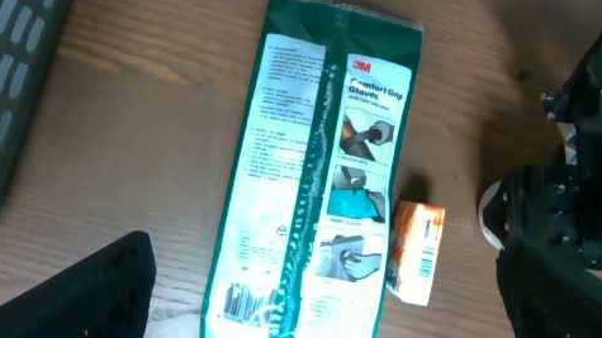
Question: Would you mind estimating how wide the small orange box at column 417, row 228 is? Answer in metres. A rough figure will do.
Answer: 0.03 metres.

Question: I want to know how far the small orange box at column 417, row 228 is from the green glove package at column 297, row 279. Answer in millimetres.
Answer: 100 millimetres.

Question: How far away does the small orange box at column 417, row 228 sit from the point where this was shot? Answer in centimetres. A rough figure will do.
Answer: 32 centimetres.

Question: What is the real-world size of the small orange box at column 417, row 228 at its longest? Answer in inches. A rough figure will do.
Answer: 3 inches.

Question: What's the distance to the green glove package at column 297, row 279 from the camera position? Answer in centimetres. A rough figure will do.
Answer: 31 centimetres.

